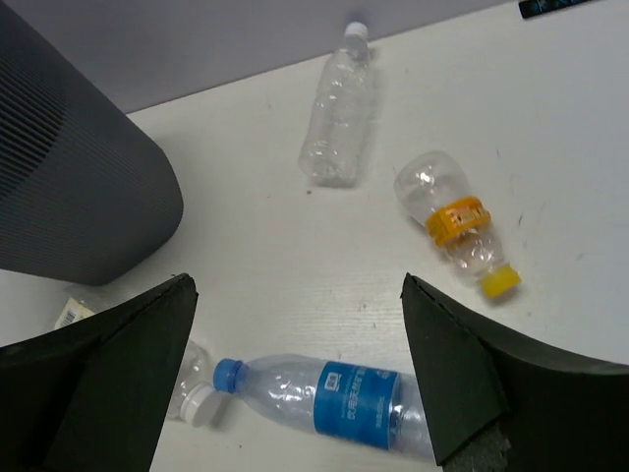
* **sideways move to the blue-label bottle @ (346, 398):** Right: 3.2 centimeters.
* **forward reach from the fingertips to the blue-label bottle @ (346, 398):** 1.9 centimeters.
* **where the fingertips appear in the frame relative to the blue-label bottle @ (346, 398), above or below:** Above.
